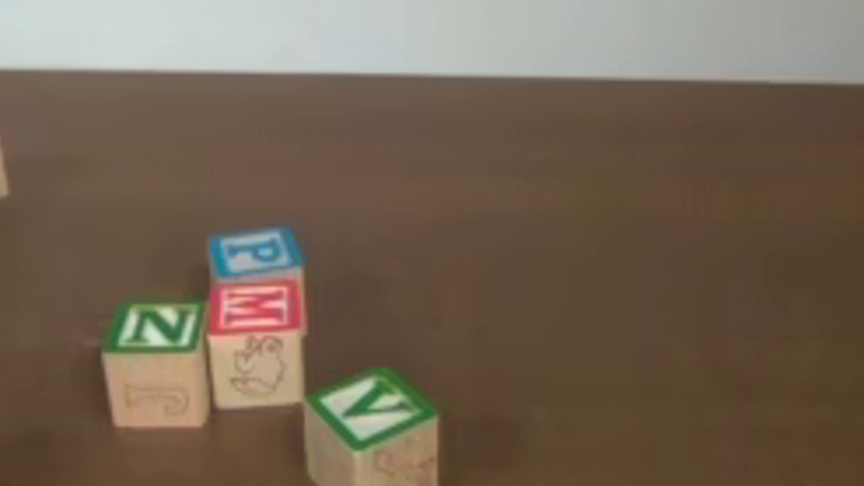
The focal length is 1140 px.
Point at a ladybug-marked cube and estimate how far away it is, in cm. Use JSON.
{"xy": [369, 421], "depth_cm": 33.0}
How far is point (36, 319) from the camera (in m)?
0.424
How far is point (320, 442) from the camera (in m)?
0.339
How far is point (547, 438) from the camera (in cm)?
37.0
